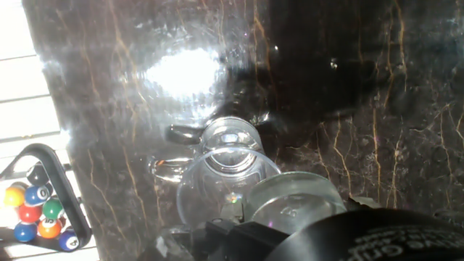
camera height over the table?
The lens's height over the table is 37 cm.

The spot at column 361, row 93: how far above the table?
Relative to the table, the height of the spot at column 361, row 93 is 0 cm.

